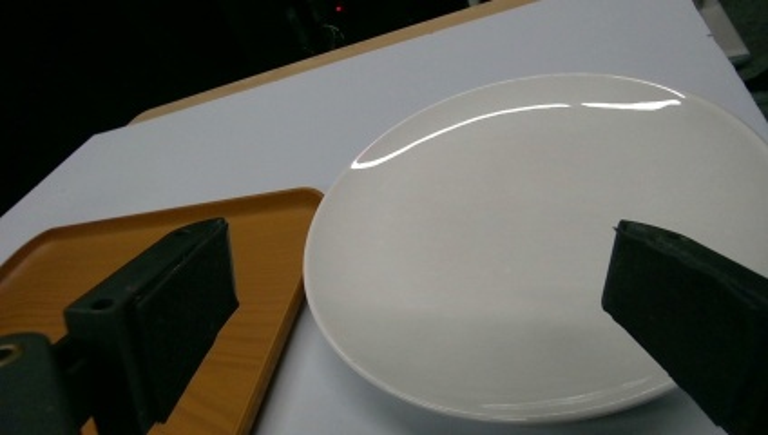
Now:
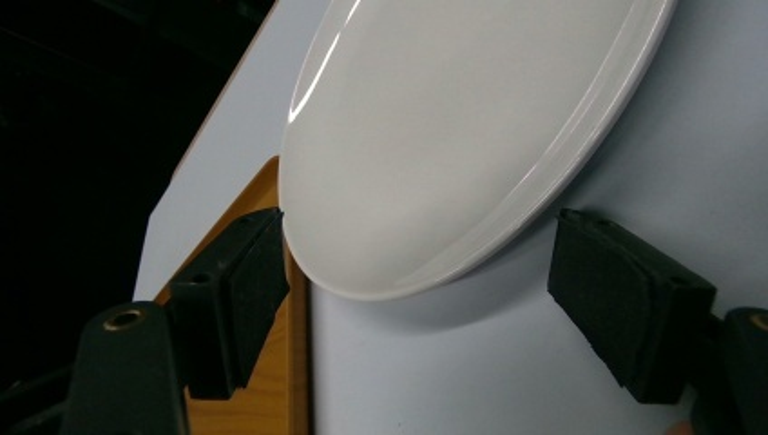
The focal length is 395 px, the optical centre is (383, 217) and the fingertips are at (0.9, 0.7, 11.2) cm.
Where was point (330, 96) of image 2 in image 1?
[402, 171]
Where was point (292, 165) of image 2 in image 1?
[337, 203]
